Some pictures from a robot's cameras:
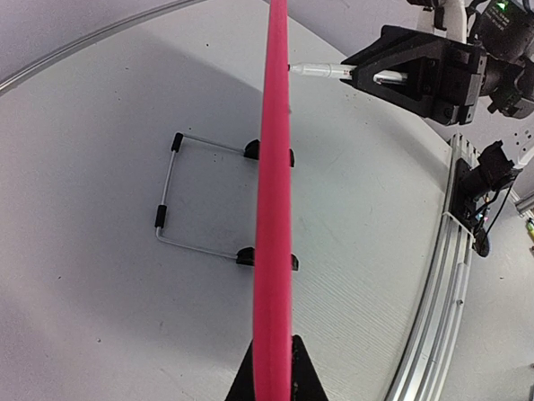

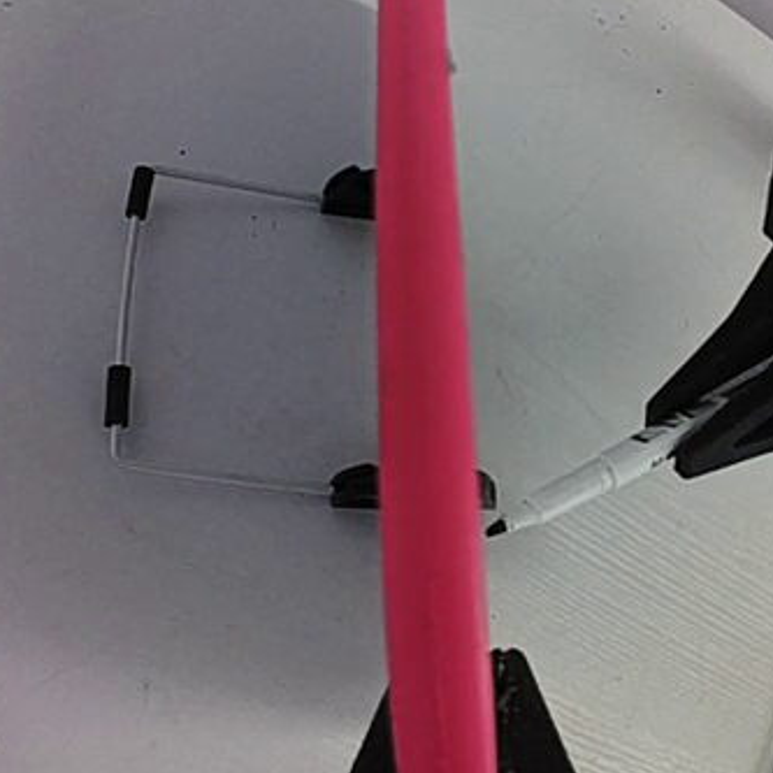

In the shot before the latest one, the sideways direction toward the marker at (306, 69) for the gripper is right.
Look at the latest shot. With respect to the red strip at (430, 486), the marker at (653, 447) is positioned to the right in the frame.
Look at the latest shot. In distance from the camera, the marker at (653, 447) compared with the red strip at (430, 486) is farther.
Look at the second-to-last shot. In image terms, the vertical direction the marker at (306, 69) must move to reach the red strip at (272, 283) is down.
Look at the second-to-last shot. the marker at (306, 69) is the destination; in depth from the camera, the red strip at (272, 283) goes farther
